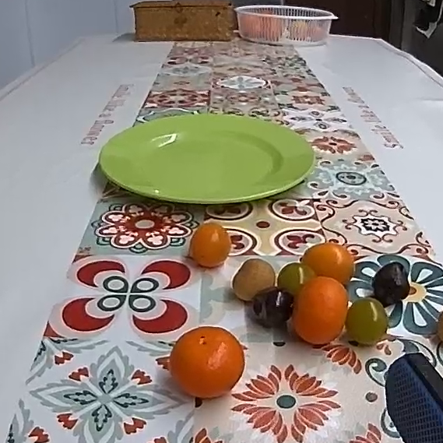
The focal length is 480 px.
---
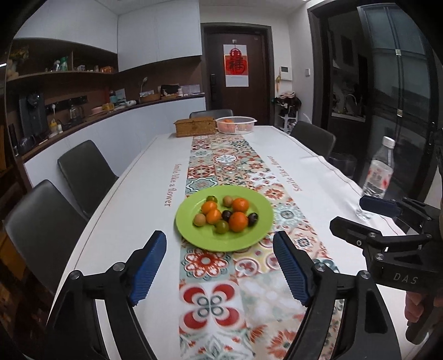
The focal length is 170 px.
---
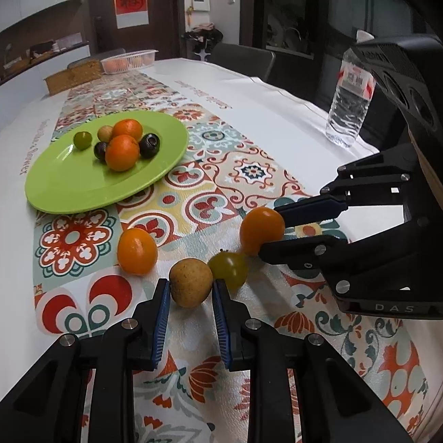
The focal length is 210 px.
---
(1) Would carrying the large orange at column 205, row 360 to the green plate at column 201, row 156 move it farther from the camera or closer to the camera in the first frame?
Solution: Farther
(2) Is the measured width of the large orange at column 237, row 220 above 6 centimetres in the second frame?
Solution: No
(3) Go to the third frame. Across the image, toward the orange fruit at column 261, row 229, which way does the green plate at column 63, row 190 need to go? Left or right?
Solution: Right
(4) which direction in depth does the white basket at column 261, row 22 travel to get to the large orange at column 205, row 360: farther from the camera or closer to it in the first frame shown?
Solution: Closer
